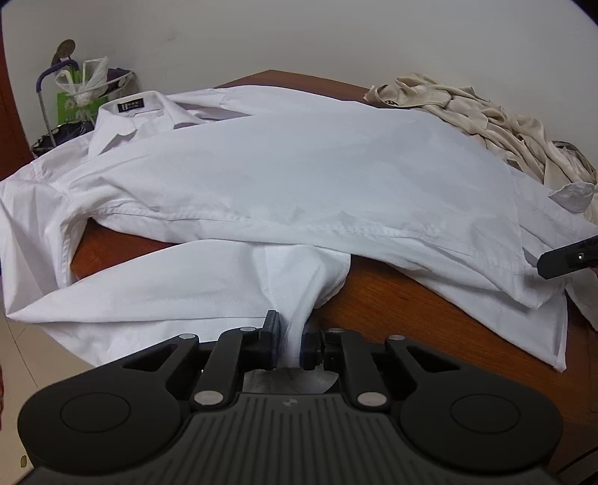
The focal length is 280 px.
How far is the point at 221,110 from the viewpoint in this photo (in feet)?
1.114

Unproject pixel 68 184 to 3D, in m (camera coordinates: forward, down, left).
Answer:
(0.209, -0.068, 0.227)

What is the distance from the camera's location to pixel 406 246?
18.0cm

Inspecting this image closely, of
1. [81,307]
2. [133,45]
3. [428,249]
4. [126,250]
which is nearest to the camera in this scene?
[81,307]

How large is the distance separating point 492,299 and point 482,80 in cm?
55.2

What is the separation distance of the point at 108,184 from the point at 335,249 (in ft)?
0.690

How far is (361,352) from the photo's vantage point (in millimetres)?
85

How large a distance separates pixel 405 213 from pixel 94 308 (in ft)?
0.740

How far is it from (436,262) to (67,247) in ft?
1.031

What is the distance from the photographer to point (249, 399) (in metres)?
0.060

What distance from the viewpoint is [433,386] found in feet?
0.198

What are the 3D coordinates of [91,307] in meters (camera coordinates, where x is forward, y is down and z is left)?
(0.142, 0.036, 0.128)

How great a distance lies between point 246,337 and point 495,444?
0.088 metres

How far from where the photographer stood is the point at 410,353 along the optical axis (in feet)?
0.285

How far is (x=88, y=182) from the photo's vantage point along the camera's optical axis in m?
0.211

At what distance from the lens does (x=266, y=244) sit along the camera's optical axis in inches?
7.55

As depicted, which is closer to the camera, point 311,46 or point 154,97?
point 154,97

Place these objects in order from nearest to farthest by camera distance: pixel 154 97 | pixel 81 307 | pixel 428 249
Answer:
pixel 81 307, pixel 428 249, pixel 154 97

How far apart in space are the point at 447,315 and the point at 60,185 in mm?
374

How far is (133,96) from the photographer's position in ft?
1.230

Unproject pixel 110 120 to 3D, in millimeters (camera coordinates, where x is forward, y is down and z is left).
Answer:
(331, -204, 283)

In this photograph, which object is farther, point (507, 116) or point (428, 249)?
point (507, 116)
